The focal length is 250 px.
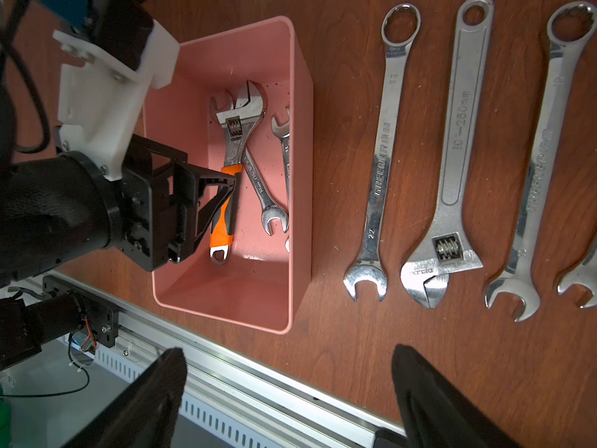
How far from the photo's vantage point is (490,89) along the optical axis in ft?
0.69

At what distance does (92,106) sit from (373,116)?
21.8 centimetres

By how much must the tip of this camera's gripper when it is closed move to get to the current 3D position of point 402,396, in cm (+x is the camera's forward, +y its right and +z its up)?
(0.2, 4.0, -1.2)

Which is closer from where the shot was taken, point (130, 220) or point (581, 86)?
point (130, 220)

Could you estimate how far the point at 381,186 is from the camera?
0.800ft

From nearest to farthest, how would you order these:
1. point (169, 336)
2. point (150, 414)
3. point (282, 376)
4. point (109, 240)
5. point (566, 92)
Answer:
point (150, 414) → point (109, 240) → point (566, 92) → point (282, 376) → point (169, 336)

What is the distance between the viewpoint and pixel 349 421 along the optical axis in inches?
11.52

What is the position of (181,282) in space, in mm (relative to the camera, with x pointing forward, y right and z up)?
(286, -134, -62)

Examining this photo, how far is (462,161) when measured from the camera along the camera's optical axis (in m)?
0.22

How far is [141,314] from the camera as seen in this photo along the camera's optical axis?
0.39 meters

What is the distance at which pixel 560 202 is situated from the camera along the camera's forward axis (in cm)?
20.4

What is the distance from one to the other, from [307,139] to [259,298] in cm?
15.6

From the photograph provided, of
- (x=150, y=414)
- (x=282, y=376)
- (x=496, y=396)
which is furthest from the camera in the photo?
(x=282, y=376)

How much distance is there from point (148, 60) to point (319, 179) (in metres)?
0.17

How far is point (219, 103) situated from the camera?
29.7 cm

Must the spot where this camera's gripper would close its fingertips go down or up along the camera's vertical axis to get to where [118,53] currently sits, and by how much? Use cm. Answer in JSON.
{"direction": "up", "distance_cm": 13.4}

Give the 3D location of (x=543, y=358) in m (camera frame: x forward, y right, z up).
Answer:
(0.220, 0.212, -0.108)

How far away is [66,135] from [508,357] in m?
0.38

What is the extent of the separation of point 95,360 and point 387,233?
54.4 centimetres

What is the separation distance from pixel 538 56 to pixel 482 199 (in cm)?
10.8

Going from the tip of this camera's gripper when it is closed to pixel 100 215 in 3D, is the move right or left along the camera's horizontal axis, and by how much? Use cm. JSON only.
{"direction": "left", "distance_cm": 12.0}

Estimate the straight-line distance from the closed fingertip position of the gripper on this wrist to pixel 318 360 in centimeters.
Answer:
22.7

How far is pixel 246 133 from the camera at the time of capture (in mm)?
287

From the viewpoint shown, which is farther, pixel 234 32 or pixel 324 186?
pixel 324 186

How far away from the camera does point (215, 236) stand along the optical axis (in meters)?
0.31

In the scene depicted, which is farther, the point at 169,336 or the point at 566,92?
the point at 169,336

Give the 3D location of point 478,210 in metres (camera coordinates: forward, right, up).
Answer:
(0.223, 0.158, 0.011)
